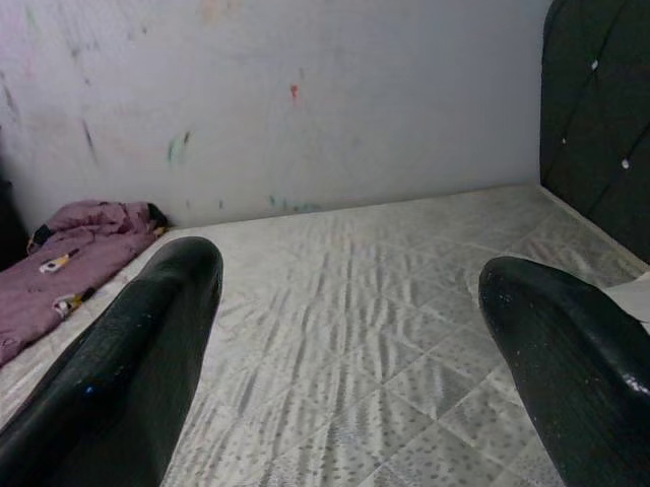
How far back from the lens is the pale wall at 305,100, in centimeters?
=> Approx. 126.3 cm
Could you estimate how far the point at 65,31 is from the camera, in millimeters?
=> Approx. 1272 mm
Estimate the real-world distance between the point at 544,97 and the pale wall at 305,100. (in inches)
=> Approx. 26.9 in
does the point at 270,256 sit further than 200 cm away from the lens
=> No
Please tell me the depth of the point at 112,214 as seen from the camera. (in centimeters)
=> Approx. 140.6 cm
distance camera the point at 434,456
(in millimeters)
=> Approx. 504 mm
